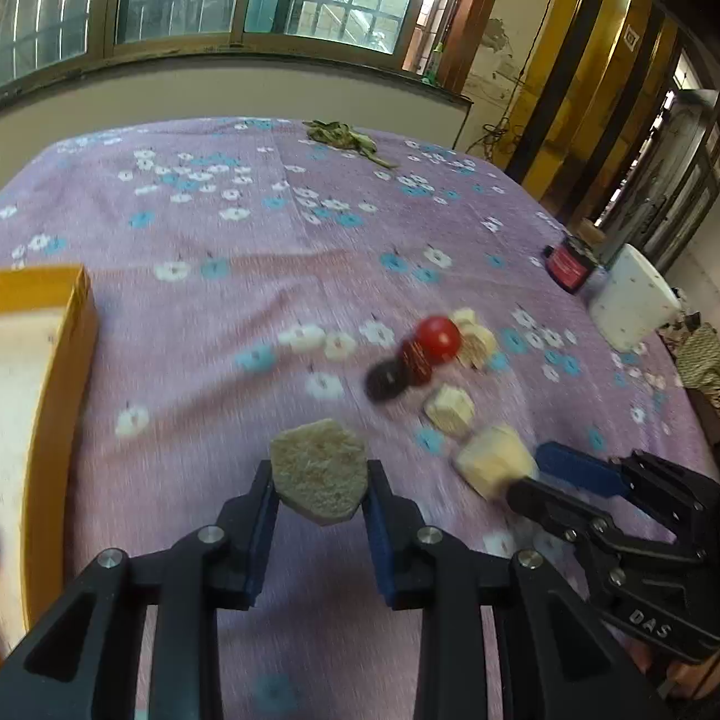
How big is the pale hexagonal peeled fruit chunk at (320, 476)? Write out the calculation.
Real size ≈ 3.1 cm
Endpoints: (313, 423), (327, 524)
Apparent size = √((327 - 313)² + (524 - 423)²) = 102 px
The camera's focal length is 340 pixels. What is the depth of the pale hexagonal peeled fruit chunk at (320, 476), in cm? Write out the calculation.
Distance from the camera = focal length · real size / apparent size = 340 · 3.1 / 102 = 10.3 cm
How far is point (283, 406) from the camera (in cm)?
17.4
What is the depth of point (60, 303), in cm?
16.5
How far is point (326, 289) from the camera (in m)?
0.226
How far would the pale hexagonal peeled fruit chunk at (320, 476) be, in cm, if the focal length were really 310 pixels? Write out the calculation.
Distance from the camera = focal length · real size / apparent size = 310 · 3.1 / 102 = 9.4 cm
